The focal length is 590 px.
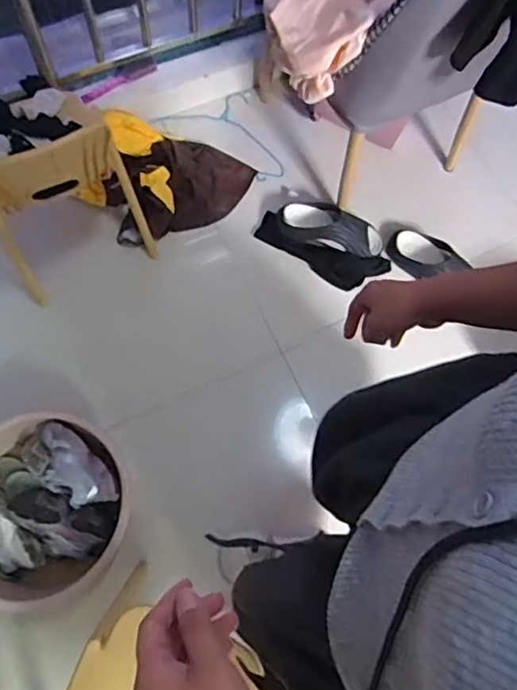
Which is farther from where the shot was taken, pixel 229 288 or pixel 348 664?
pixel 229 288

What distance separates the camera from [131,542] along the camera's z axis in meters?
1.309

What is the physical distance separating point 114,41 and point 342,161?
0.713 meters

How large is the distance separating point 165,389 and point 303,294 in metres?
0.429

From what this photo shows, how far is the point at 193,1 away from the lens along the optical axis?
1.475m

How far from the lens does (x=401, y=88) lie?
1.148 m

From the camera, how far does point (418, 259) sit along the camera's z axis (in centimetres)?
155.6

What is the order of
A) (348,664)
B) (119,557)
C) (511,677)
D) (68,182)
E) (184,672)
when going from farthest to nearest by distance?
(119,557), (68,182), (348,664), (184,672), (511,677)

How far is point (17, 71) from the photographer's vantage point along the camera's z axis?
1.399 metres

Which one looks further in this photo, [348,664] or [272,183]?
[272,183]

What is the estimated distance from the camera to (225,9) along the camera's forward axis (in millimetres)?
1503

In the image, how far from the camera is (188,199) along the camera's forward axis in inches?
61.84

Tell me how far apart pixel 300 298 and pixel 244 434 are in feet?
1.240

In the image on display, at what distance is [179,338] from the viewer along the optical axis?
1.512m

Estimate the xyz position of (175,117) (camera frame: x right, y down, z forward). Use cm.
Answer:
(-23.0, -64.5, 161.7)

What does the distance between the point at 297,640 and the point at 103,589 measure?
0.456 metres

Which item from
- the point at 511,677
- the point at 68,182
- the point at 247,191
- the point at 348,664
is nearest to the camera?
the point at 511,677

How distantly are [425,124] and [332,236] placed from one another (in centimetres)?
44.2

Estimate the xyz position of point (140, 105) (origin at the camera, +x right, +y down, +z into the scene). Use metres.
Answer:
(-0.320, -0.662, 1.578)

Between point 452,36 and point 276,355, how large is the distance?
83.5 centimetres

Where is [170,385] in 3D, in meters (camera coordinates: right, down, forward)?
(-0.213, 0.088, 1.474)

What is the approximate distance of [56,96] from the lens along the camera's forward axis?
4.347ft

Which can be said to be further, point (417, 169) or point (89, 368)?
point (417, 169)
